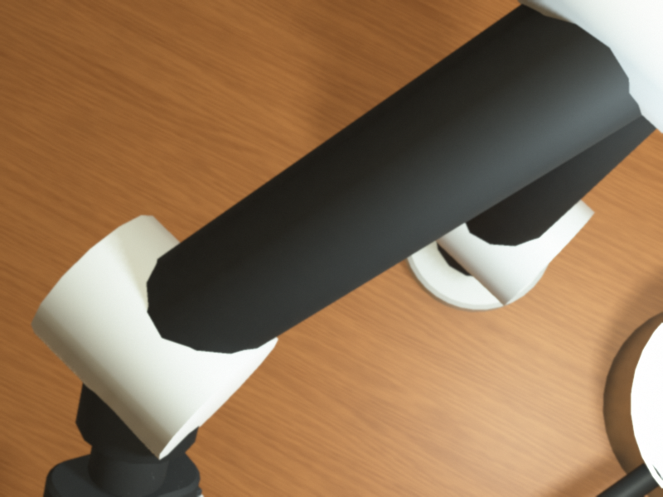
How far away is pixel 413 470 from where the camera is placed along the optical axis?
3.385 feet

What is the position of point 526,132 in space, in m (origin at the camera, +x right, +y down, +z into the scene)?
(0.093, -0.056, 0.550)

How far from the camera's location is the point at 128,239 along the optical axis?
681 millimetres

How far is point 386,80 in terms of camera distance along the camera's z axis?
1.083 meters

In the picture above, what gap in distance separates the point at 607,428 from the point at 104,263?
21.38 inches

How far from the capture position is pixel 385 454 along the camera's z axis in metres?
1.034

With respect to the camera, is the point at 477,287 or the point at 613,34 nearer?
the point at 613,34

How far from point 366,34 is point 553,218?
0.370 m

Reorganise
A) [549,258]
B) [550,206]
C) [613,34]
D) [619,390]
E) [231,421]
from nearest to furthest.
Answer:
[613,34] < [550,206] < [549,258] < [619,390] < [231,421]

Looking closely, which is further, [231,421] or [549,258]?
[231,421]

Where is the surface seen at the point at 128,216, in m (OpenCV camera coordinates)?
(-0.188, -0.030, 1.066)

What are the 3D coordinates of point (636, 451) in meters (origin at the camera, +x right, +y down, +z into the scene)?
(0.248, 0.165, 0.935)

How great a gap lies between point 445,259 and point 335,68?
0.705 feet

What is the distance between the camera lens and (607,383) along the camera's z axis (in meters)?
1.035

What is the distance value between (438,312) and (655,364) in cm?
20.0

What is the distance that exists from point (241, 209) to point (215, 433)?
1.451 feet

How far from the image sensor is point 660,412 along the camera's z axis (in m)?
1.034

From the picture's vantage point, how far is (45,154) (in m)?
1.075

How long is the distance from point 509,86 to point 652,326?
0.483m

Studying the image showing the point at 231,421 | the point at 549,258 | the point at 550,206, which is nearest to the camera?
the point at 550,206

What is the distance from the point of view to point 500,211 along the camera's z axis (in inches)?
31.32

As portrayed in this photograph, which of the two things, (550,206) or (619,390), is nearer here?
(550,206)

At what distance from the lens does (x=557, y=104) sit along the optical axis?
54.0 centimetres
